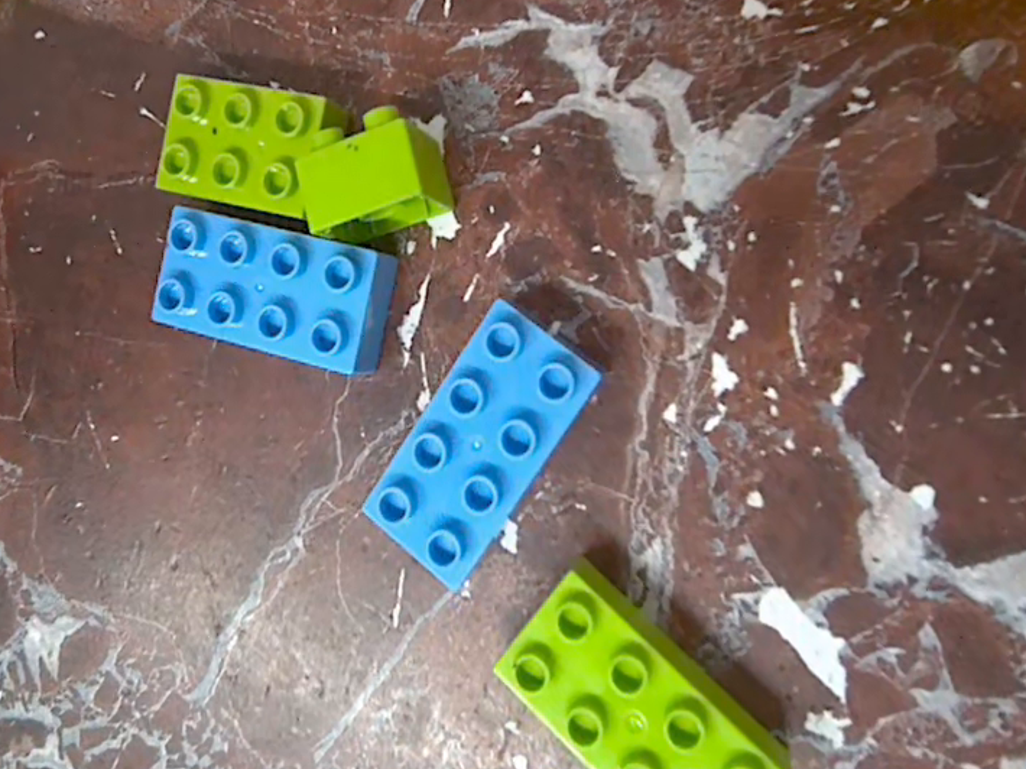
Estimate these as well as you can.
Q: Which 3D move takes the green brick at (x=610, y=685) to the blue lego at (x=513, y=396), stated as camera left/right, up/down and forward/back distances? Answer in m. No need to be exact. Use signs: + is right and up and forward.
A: (-0.02, 0.06, 0.02)
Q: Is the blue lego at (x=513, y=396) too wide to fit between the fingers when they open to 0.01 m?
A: Yes
